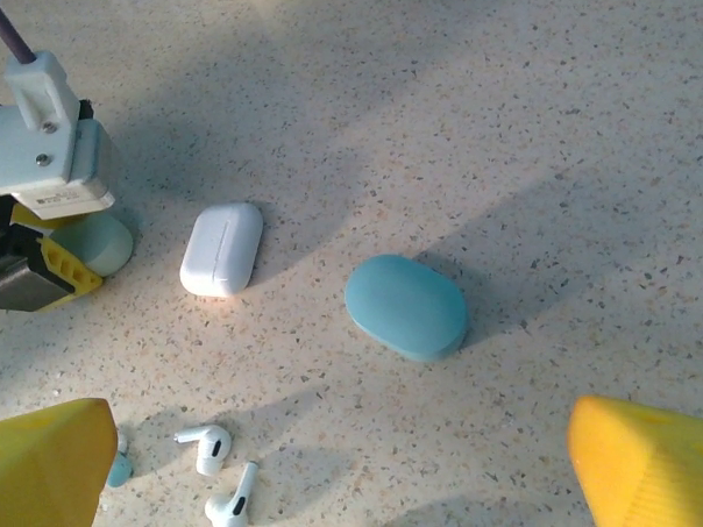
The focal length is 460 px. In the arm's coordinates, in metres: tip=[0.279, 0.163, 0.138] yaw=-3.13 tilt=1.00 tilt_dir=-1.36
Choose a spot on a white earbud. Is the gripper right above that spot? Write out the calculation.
White earbud: at (213, 439)
Going straight down, the gripper lands at: (425, 466)
Error right in the image ≈ -0.099 m
Error up in the image ≈ 0.014 m
Image right, in the arm's axes = (cos(yaw), sin(yaw)) = (cos(-3.13), sin(-3.13)) = (-1.000, -0.012)
Image up, in the arm's axes = (-sin(yaw), cos(yaw)) = (0.012, -1.000)
Move = error right × image right + error up × image up = -0.099 × (-1.000, -0.012) + 0.014 × (0.012, -1.000) = (0.099, -0.013) m
Goal = tip + move = (0.279, 0.163) + (0.099, -0.013) = (0.378, 0.150) m
Length of the move = √(0.099² + (-0.013)²) = 0.100 m
Lined up (within 0.02 m)? 0.100 ≥ 0.02, so no
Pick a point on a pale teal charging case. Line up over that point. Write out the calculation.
Pale teal charging case: at (403, 303)
Going straight down, the gripper lands at: (425, 466)
Error right in the image ≈ 0.001 m
Error up in the image ≈ 0.066 m
Image right, in the arm's axes = (cos(yaw), sin(yaw)) = (cos(-3.13), sin(-3.13)) = (-1.000, -0.012)
Image up, in the arm's axes = (-sin(yaw), cos(yaw)) = (0.012, -1.000)
Move = error right × image right + error up × image up = 0.001 × (-1.000, -0.012) + 0.066 × (0.012, -1.000) = (0.000, -0.066) m
Goal = tip + move = (0.279, 0.163) + (0.000, -0.066) = (0.279, 0.097) m
Length of the move = √(0.000² + (-0.066)²) = 0.066 m
Lined up before the move (within 0.02 m)? 0.066 ≥ 0.02, so no
